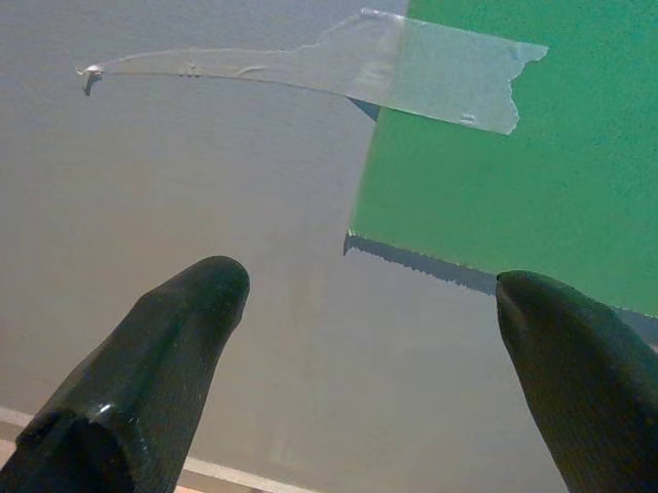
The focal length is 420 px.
<question>At what distance from the camera does point (x=195, y=335) appear in inches?</question>
<answer>2.9 in</answer>
<question>How far is point (x=84, y=367) from where the picture was taken in inches?</question>
<answer>2.5 in</answer>
<question>i need the depth for point (x=209, y=309)
Use inches.</question>
<answer>3.1 in</answer>
<question>Quick check: how far is point (x=84, y=367) from point (x=604, y=345) in inches?</question>
<answer>3.2 in</answer>
<question>How far away from the viewer does point (x=159, y=435) sit in inches?</question>
<answer>2.5 in</answer>
